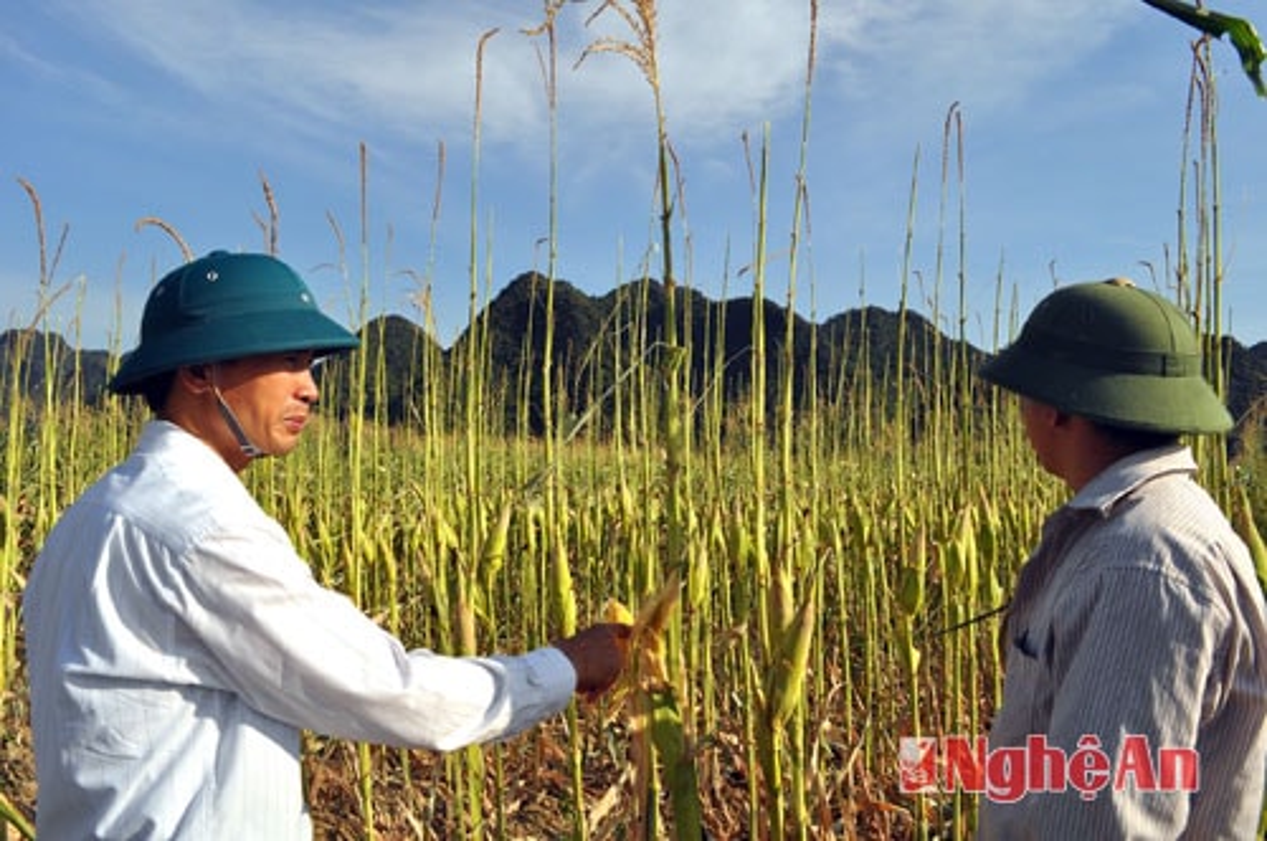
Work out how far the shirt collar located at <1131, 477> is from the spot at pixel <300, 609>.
Around 3.1 feet.
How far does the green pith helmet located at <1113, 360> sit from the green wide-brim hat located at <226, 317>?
My estimate is 3.5 feet.
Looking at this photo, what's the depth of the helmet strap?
Around 6.0 feet.
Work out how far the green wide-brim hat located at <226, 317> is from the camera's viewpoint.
Around 5.9 feet.
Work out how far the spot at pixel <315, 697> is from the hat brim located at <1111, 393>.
Approximately 3.2 feet.
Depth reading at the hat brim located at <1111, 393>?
Maybe 5.8 feet.
